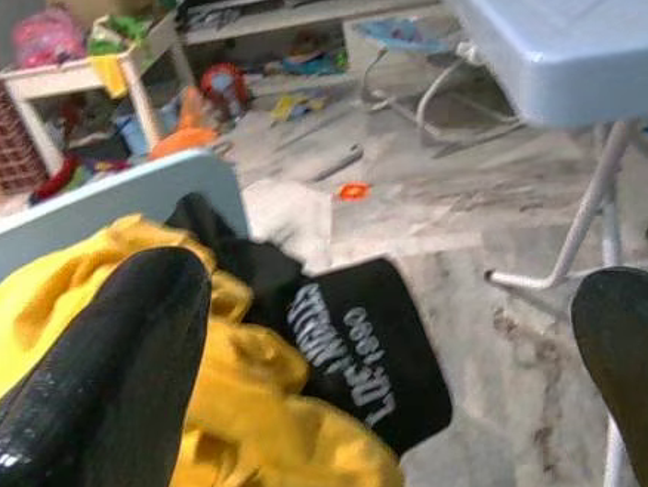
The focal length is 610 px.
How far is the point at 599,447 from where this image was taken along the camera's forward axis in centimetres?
89.8

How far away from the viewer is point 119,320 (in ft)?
0.243

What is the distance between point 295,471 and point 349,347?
0.389 feet

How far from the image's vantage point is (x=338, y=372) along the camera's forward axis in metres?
0.363

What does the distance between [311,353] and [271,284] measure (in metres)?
0.078

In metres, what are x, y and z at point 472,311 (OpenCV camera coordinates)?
(0.299, 0.137, 1.200)

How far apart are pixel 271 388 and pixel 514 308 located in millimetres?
978

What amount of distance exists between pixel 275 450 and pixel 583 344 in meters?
0.207

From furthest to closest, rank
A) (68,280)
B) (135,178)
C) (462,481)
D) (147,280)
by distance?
(462,481) > (135,178) > (68,280) > (147,280)

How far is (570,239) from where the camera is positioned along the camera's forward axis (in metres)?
0.894

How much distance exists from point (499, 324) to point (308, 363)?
867 millimetres

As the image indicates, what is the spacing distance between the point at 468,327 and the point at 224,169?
0.725m

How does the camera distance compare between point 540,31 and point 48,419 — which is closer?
point 48,419

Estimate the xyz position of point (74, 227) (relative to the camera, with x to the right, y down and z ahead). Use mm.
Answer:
(-220, -14, 543)

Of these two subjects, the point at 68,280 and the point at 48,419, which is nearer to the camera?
the point at 48,419

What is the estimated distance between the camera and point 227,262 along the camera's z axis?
1.509 feet

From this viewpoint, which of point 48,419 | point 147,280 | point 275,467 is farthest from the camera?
point 275,467

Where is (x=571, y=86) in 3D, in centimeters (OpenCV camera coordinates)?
(14.1, -9.0, 33.7)

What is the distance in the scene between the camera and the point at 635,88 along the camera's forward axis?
0.337 meters

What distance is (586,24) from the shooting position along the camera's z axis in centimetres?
36.7

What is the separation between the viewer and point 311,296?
0.422 metres

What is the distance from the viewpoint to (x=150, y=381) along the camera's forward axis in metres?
0.075

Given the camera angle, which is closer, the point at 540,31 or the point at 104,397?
the point at 104,397
